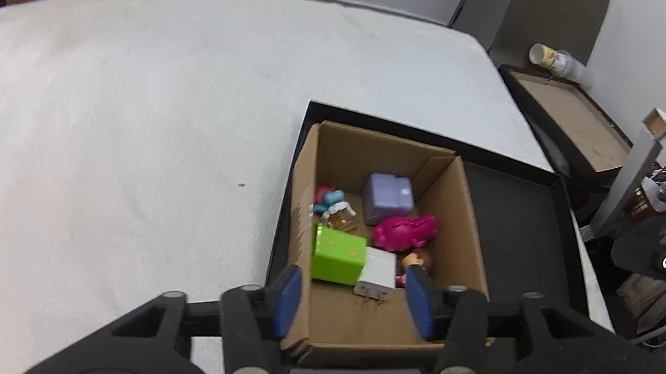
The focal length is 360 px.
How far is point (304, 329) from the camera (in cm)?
23.1
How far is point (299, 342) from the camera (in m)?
0.238
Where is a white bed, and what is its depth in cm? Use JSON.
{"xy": [135, 137], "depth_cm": 38.3}
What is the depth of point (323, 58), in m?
0.582
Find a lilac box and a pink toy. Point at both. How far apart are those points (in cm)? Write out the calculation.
Lilac box: pixel (388, 192), depth ≈ 37.6 cm
Pink toy: pixel (404, 232), depth ≈ 35.9 cm
Offset across the image ≈ 4.4 cm
Depth offset = 37.6 − 35.9 = 1.7 cm
Straight-line distance = √(offset across the image² + depth offset²) = √(4.4² + 1.7²) = 4.7 cm
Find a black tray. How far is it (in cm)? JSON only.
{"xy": [526, 232], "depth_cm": 47.7}
